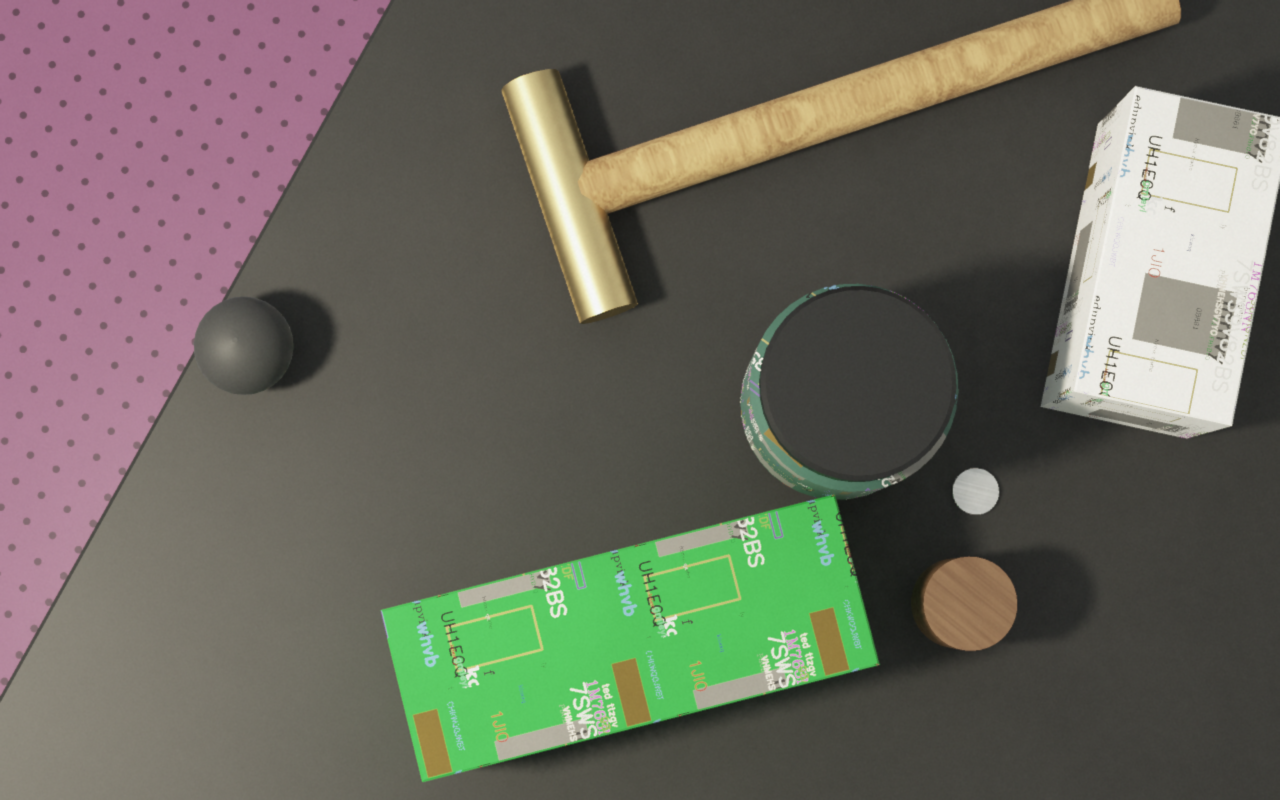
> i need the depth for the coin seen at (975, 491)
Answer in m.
0.980 m.
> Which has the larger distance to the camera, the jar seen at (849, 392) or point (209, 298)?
Point (209, 298).
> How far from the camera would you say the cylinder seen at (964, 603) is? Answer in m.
0.935 m.
